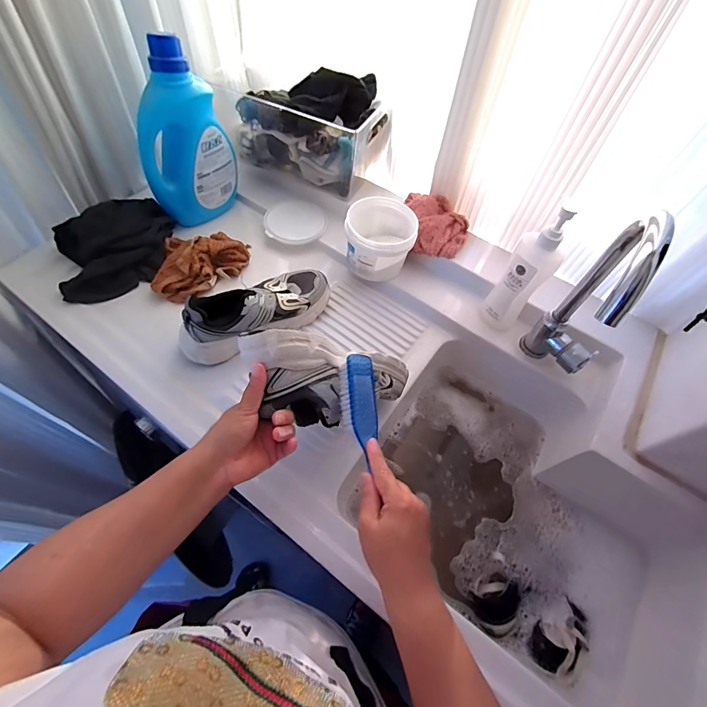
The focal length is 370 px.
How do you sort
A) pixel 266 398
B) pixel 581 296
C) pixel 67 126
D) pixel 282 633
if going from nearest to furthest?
pixel 282 633, pixel 266 398, pixel 581 296, pixel 67 126

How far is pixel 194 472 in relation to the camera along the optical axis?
36.0 centimetres

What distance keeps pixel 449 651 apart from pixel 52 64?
85.4 centimetres

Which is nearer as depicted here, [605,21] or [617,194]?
[605,21]

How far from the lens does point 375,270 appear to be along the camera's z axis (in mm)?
640

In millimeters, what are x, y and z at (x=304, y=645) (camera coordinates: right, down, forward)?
(-44, 266, 336)

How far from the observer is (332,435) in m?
0.548

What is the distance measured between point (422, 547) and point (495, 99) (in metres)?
0.597

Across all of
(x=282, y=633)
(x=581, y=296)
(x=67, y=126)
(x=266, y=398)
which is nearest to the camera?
(x=282, y=633)

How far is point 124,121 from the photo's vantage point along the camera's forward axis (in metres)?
0.640

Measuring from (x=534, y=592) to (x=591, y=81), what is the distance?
685mm

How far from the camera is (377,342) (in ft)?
2.103

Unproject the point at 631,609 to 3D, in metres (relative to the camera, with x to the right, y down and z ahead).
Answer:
(0.390, 0.359, 0.515)

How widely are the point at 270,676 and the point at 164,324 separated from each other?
50.8 centimetres

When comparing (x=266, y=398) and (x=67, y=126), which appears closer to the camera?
(x=266, y=398)

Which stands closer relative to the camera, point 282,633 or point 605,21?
point 282,633

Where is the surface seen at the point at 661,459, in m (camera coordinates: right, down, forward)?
(0.396, 0.136, 0.473)

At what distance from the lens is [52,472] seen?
31.54 inches

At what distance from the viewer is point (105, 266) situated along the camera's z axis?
0.604 m

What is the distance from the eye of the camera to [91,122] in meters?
0.600

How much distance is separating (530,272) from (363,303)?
11.25 inches

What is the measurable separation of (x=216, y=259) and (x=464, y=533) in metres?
0.609

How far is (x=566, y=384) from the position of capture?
621 millimetres
